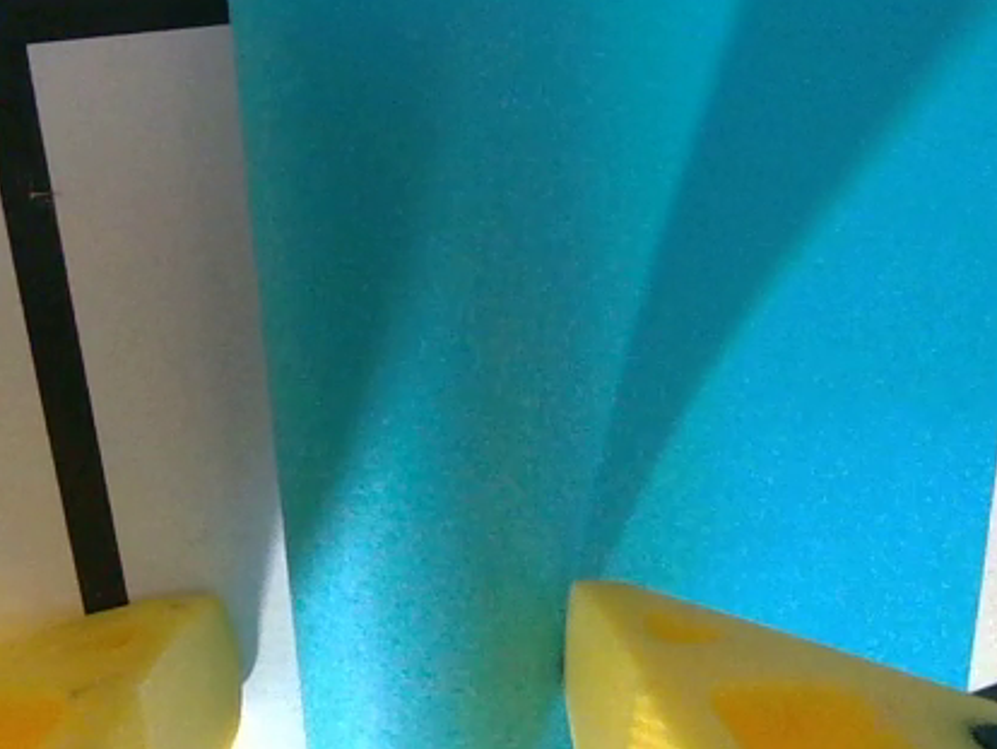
Question: does the gripper's pointing line pass within 3.6cm of the blue paper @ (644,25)
Reply YES or NO.
Answer: NO

